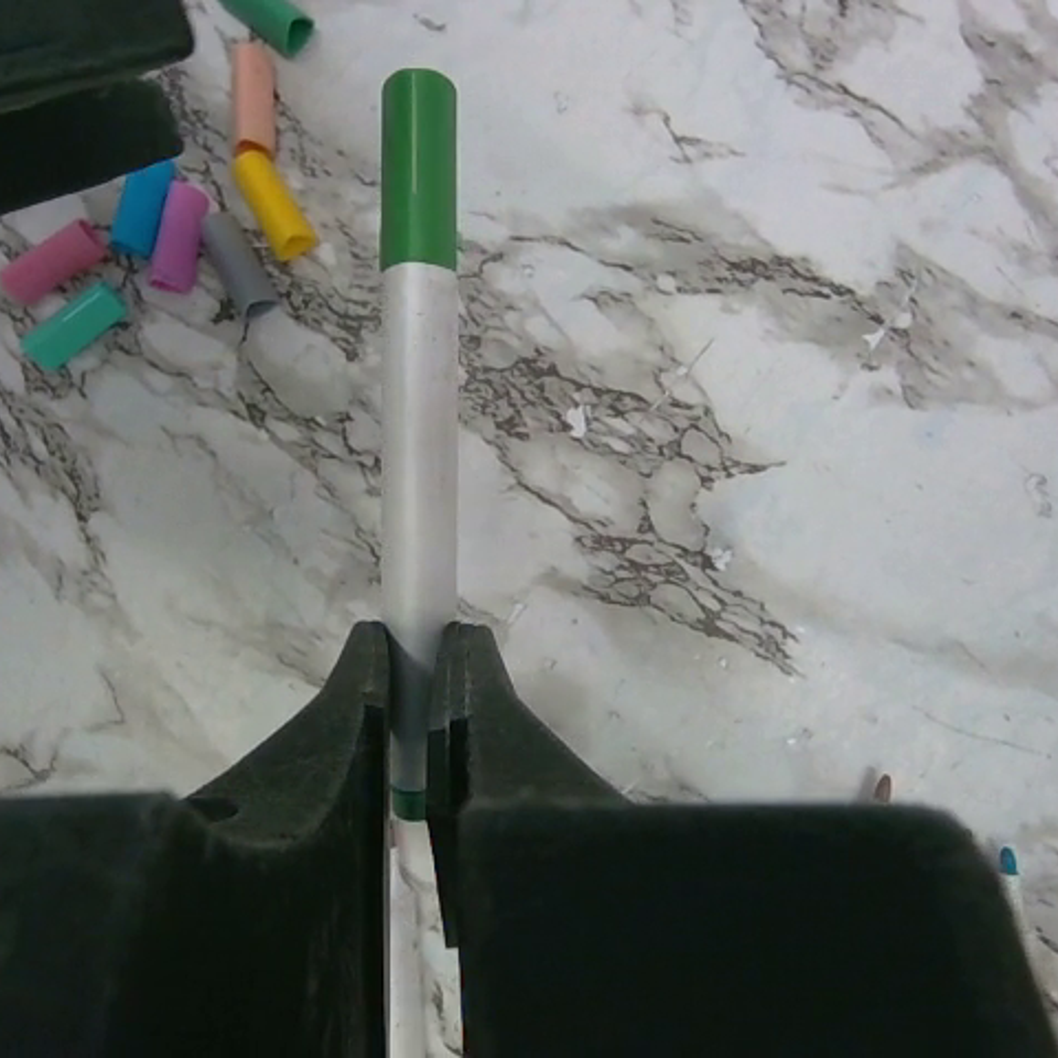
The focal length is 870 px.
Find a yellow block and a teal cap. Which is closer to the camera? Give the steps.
Yellow block: at (272, 203), depth ≈ 24.7 cm
Teal cap: at (419, 98), depth ≈ 13.4 cm
Comparison: 13.4 < 24.7
Closer to the camera: teal cap
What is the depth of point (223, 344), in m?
0.257
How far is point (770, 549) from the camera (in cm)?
24.1
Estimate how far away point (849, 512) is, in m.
0.240
